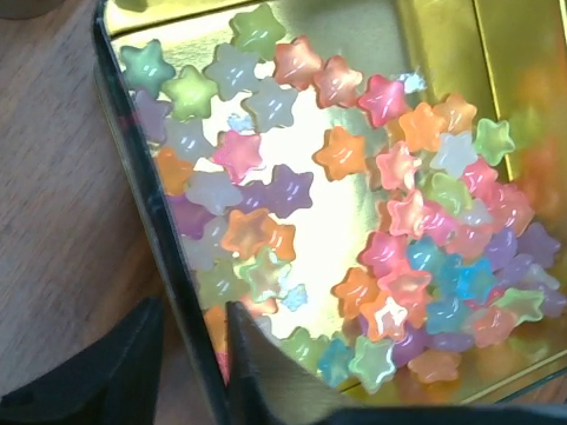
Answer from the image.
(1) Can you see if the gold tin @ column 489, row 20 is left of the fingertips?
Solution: No
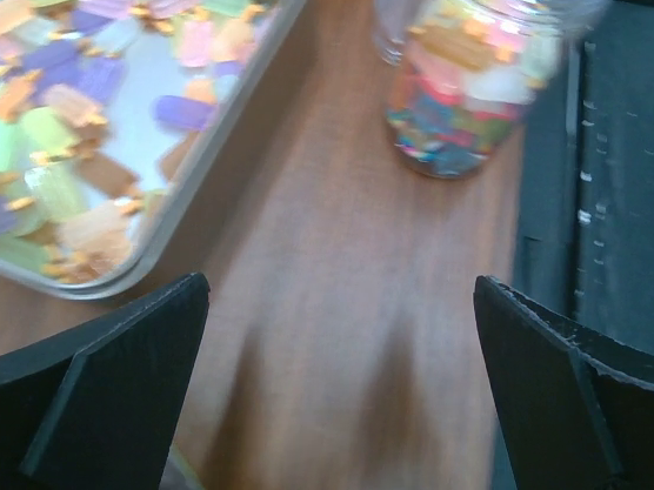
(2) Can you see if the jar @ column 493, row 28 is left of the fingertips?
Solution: No
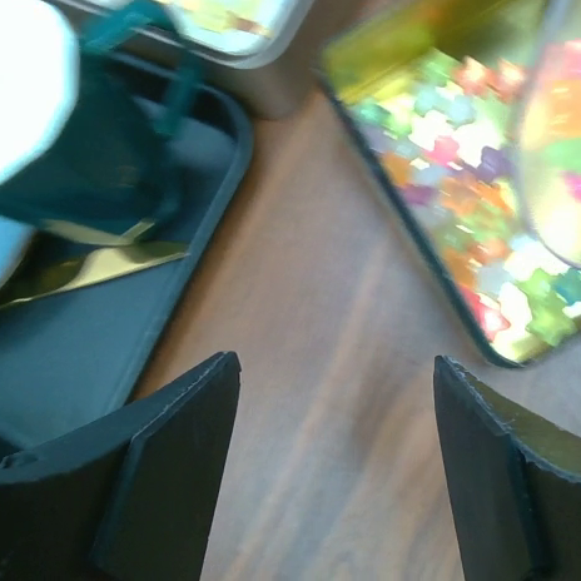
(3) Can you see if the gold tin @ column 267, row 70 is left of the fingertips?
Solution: Yes
